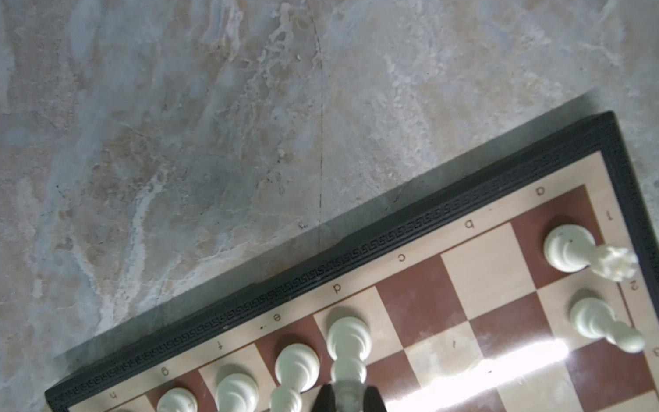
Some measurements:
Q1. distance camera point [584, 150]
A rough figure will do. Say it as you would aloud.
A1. Five inches.

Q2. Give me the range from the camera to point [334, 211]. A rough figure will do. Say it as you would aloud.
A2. Six inches.

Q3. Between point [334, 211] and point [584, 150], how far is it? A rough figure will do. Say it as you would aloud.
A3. Four inches.

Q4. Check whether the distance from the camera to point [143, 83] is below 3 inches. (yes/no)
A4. No.

